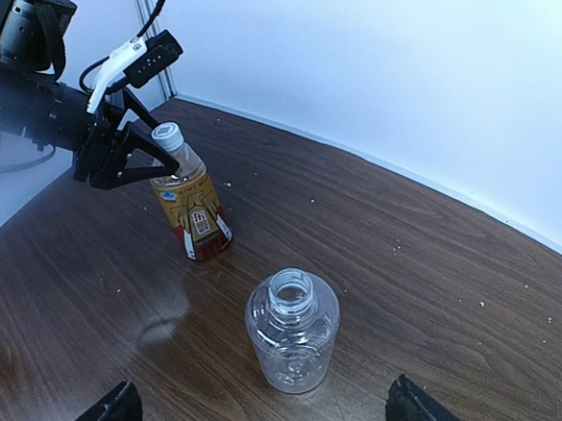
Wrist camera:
(1) If the bottle located at [294, 308] and the white cap located at [168, 136] were slid sideways until both sat on one line of sight from the camera, which would be hidden behind the other, the bottle located at [294, 308] or the white cap located at [168, 136]?
Solution: The white cap.
(2) If one sentence says the white cap located at [168, 136] is not left of centre and another says the white cap located at [168, 136] is not right of centre, which sentence is correct, the second or the first?
Solution: The second.
(3) If a background remover erased everything farther away than the nearer of the bottle located at [294, 308] and the white cap located at [168, 136], would the bottle located at [294, 308] be erased?
Solution: No.
(4) If an outpainting tool extended the scene outward past the white cap located at [168, 136], away from the bottle located at [294, 308], which border would grow, left or right?
Solution: Left.
